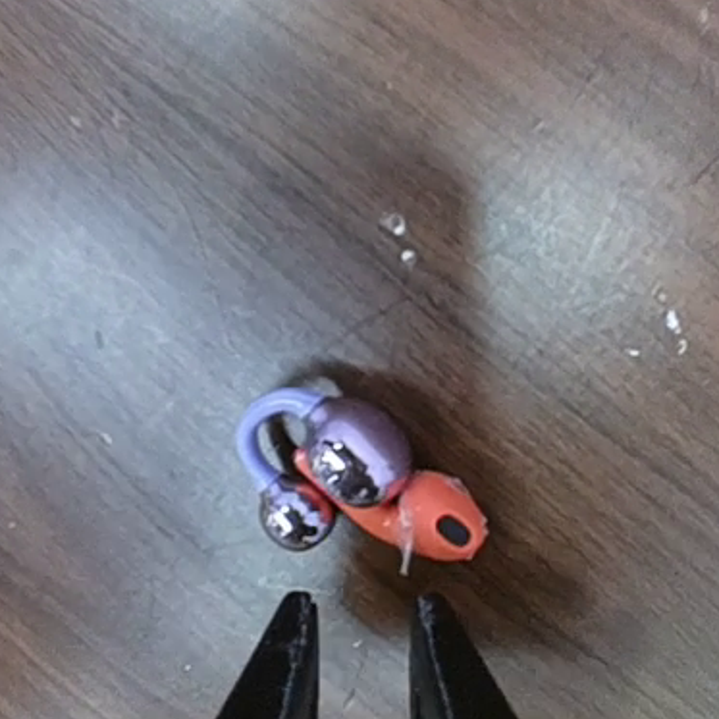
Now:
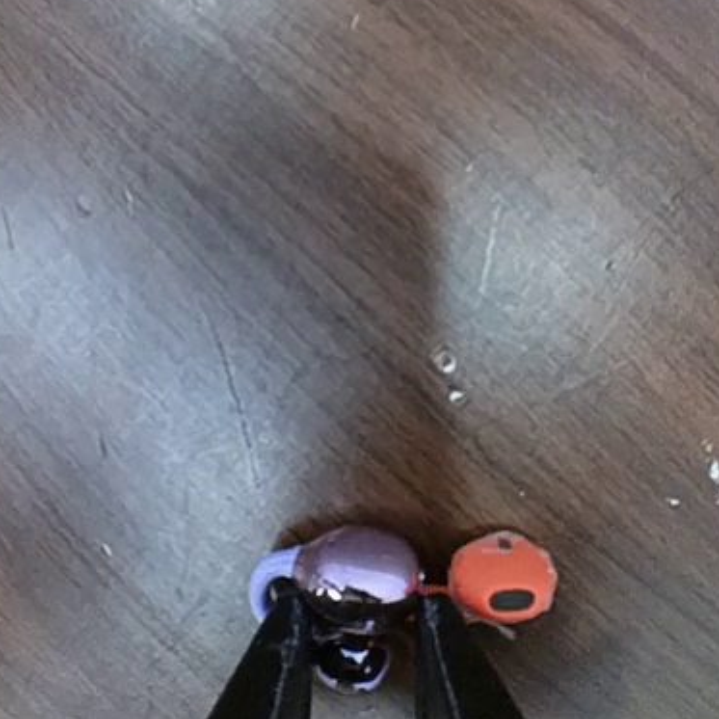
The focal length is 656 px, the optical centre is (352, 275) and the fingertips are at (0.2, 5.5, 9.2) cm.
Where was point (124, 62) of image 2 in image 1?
[105, 2]
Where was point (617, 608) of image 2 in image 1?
[592, 468]
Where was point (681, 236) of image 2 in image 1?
[606, 94]
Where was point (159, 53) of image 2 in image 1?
out of view
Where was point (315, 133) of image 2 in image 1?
[268, 39]
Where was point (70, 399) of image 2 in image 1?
[70, 298]
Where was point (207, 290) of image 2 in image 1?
[183, 183]
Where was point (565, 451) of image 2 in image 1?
[517, 304]
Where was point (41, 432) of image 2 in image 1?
[46, 333]
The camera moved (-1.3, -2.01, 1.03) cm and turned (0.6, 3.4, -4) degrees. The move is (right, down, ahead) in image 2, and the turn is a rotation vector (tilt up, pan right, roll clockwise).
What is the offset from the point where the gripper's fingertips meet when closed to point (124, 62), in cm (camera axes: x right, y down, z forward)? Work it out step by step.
Same point in image 1: (105, 2)
Lens distortion: too large to triangulate
Depth by eye: about 10.2 cm
Right of the camera: about -3.8 cm
Down from the camera: about -3.6 cm
From the fingertips = (right, down, depth) - fingertips = (-3.8, -3.6, 10.2) - (0.2, 5.5, 9.2) = (-4.0, -9.1, 1.0) cm
If I closed now, would that point be between the fingertips? no
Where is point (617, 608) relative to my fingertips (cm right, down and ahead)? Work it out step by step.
Same point in image 1: (592, 468)
Lens distortion: too large to triangulate
Depth by eye: about 9.5 cm
Right of the camera: about 4.5 cm
Down from the camera: about 5.6 cm
From the fingertips = (right, down, depth) - fingertips = (4.5, 5.6, 9.5) - (0.2, 5.5, 9.2) = (4.3, 0.1, 0.3) cm
If I closed now, would that point be between the fingertips? maybe
